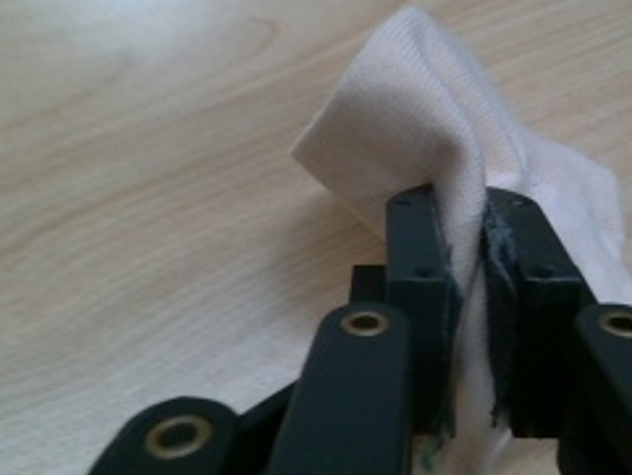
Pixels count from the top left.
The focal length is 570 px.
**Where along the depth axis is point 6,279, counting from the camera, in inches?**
Its depth is about 5.2 in.

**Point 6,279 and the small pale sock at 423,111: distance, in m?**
About 0.096 m apart.

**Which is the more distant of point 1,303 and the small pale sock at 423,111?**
Point 1,303, by depth.

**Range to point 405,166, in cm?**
Roughly 10.1 cm from the viewpoint.

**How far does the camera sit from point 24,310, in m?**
It's roughly 0.129 m from the lens.

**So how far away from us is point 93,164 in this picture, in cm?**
14.7 cm from the camera.

